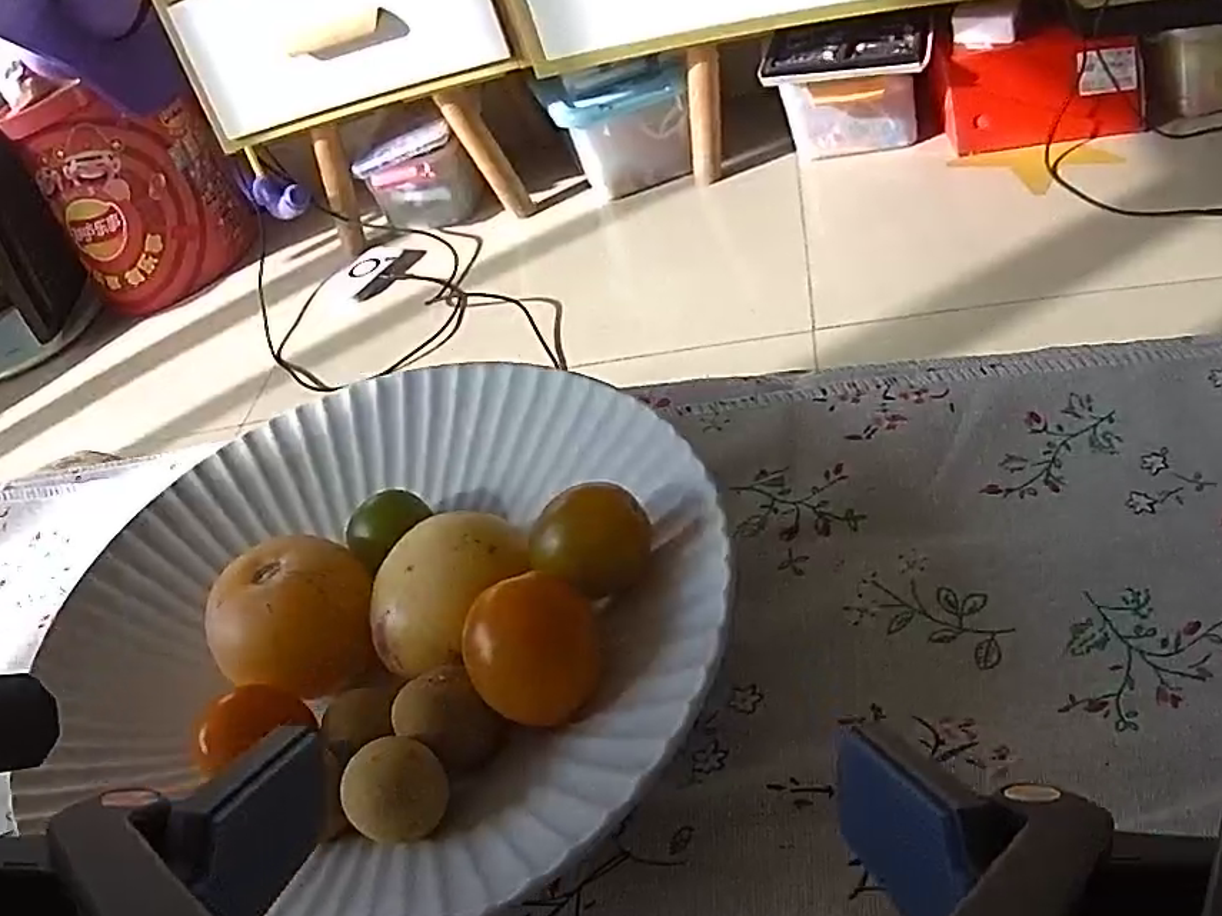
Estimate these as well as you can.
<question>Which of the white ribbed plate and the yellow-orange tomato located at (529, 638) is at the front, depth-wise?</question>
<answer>yellow-orange tomato</answer>
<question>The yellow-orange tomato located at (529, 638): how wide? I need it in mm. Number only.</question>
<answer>31</answer>
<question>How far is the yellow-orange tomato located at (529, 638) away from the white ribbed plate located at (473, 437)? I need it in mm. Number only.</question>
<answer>103</answer>
